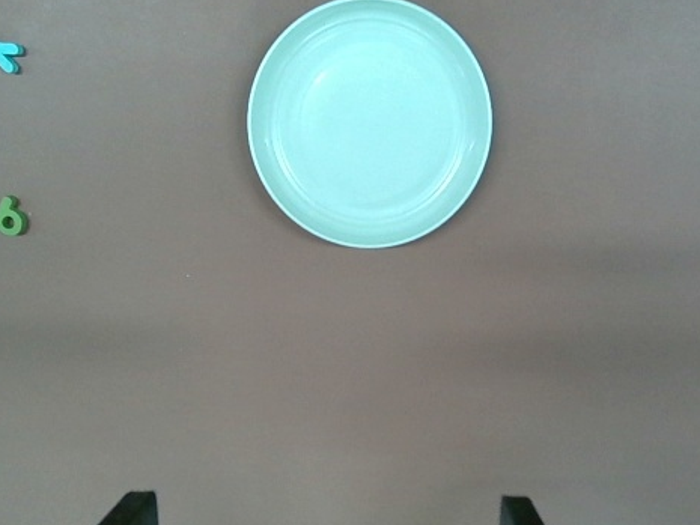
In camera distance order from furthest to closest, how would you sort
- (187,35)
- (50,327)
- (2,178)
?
1. (50,327)
2. (2,178)
3. (187,35)

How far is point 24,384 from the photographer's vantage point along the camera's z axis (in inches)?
22.64

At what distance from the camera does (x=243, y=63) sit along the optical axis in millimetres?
495

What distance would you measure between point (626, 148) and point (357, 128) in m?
0.235

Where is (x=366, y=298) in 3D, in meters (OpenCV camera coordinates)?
(0.016, 0.034, 0.543)

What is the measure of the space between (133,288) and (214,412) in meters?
0.146

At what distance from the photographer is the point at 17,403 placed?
58.0cm

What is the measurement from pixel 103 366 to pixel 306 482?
234 millimetres

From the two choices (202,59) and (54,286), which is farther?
(54,286)

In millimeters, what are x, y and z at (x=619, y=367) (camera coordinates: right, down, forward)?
(264, 103, 554)

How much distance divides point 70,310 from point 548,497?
0.516 m

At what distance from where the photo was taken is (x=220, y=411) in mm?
577

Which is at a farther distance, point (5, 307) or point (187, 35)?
point (5, 307)

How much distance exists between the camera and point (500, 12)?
0.479 metres

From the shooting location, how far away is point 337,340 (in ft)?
1.819

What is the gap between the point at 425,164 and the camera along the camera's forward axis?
1.657 ft

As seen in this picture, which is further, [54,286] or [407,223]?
[54,286]

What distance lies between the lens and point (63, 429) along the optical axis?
587 mm

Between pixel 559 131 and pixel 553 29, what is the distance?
0.082 m

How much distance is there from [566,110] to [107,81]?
15.25 inches

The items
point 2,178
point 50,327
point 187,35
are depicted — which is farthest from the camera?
point 50,327

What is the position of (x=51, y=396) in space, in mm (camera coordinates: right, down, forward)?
(-295, 133, 578)

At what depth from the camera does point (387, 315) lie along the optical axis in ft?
1.794
